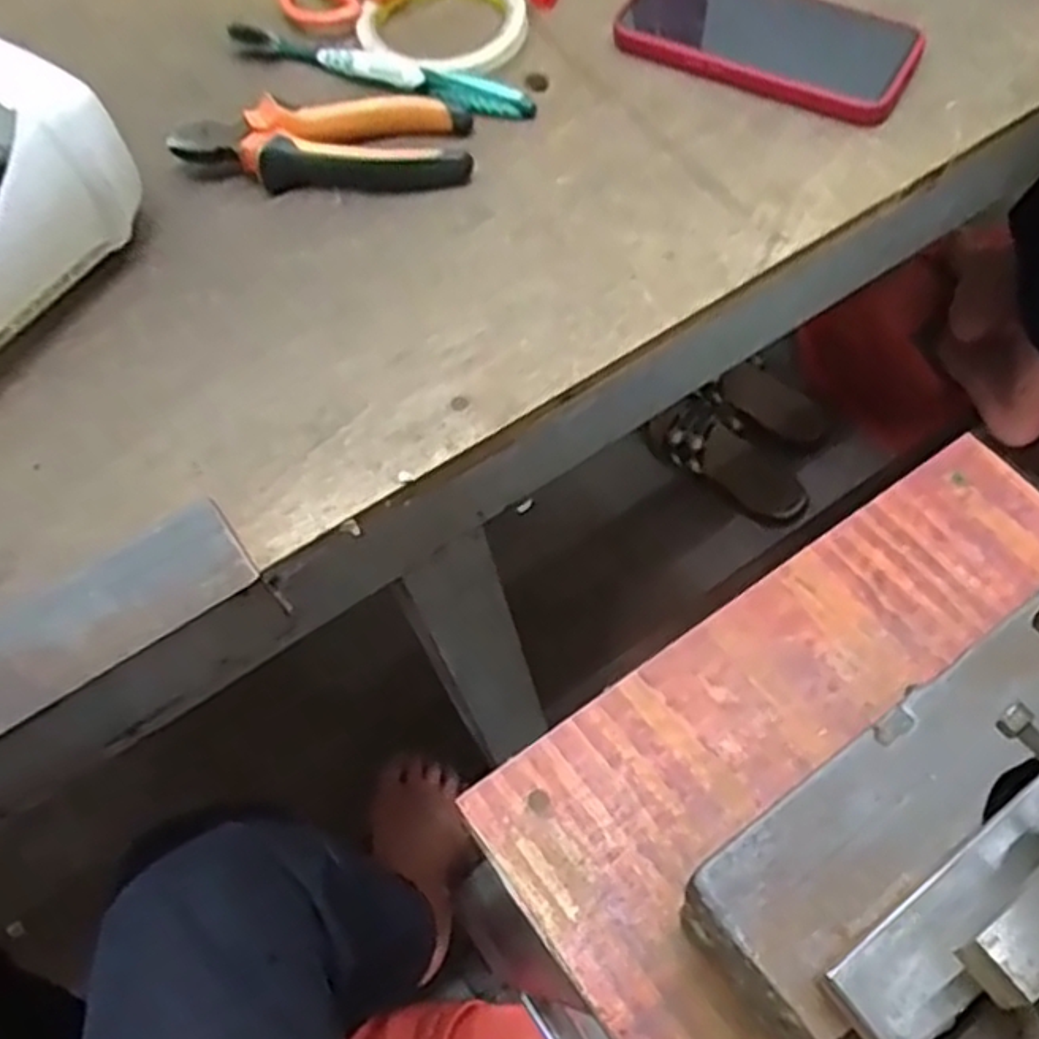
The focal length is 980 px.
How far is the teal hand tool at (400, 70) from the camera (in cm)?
55.9
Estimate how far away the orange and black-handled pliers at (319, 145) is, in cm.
51.8
